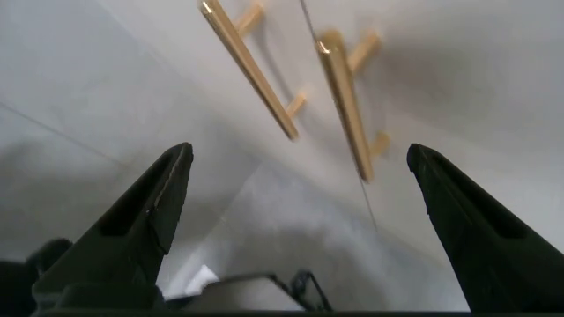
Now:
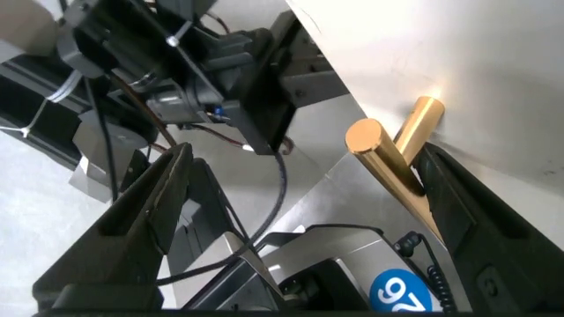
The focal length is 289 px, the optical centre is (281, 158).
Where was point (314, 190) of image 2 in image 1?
[210, 237]
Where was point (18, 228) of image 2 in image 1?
out of view
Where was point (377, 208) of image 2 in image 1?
[273, 244]
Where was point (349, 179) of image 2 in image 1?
[244, 219]
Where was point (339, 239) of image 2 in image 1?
[239, 288]
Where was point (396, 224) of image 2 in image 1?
[291, 258]
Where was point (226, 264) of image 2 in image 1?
out of view
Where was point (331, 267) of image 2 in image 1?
out of view
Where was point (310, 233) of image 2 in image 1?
[209, 288]
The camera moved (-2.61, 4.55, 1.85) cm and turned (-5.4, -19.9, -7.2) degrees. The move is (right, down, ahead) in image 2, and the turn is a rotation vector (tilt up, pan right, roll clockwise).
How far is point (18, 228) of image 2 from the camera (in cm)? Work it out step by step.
Same point in image 1: out of view, so can't triangulate
Depth by eye ≈ 62.1 cm
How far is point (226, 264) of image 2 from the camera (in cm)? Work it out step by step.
Same point in image 1: out of view, so can't triangulate
Depth by eye ≈ 43.8 cm
